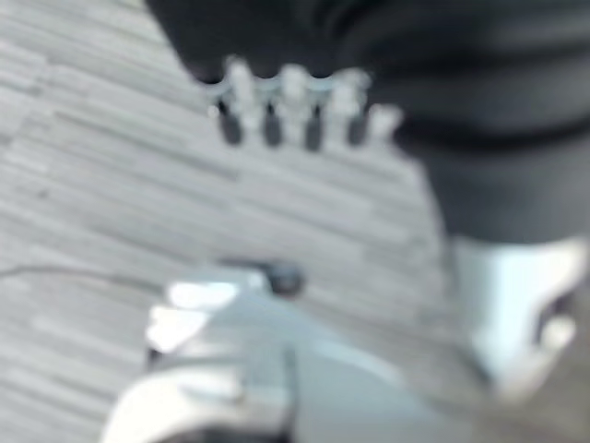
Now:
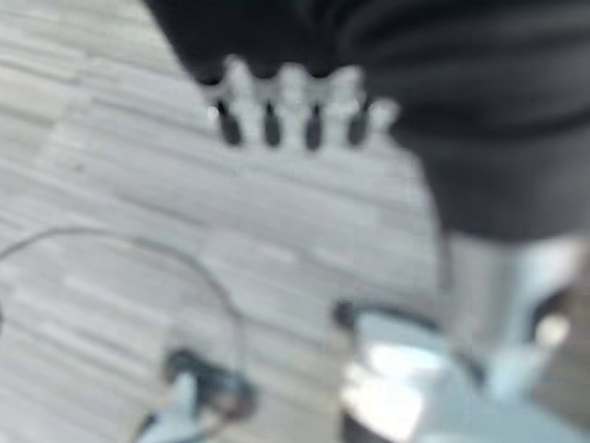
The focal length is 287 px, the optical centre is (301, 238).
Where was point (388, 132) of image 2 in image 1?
on the gripper
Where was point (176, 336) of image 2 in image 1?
hidden
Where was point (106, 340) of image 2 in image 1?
[85, 385]
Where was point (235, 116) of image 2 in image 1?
on the gripper
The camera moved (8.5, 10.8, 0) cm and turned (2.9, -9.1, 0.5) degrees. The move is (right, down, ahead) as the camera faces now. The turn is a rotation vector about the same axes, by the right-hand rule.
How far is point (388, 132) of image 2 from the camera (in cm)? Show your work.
Match in image 1: it moves with the camera, so can't triangulate
Depth ≈ 14.4 cm
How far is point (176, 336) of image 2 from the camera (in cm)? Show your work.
Match in image 1: hidden, so can't triangulate
Depth ≈ 60.9 cm
